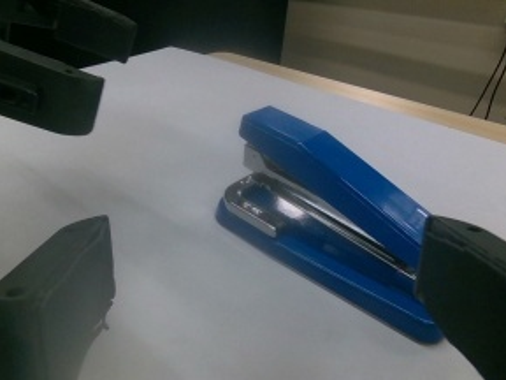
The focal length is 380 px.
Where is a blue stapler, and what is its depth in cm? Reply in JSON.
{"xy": [317, 208], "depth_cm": 19.4}
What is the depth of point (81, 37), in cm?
20.7
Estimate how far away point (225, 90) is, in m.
0.408
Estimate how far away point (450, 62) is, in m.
1.231
